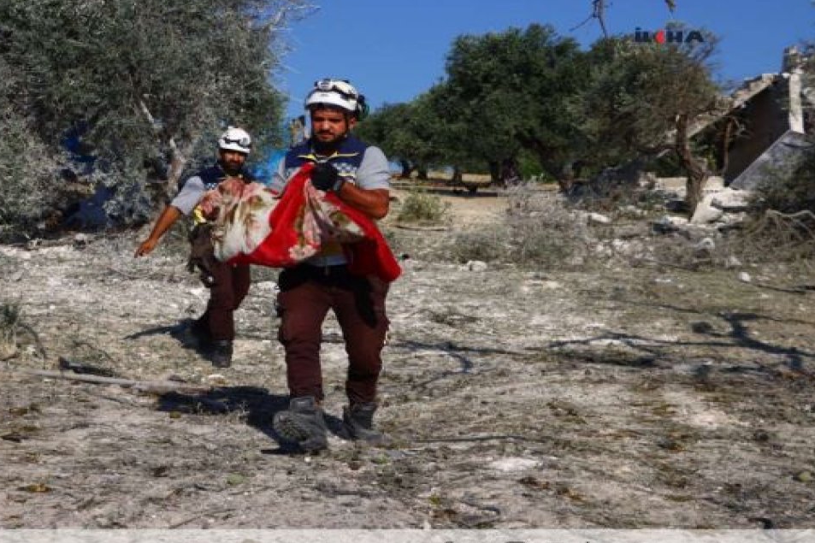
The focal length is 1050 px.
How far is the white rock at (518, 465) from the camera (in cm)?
432.4
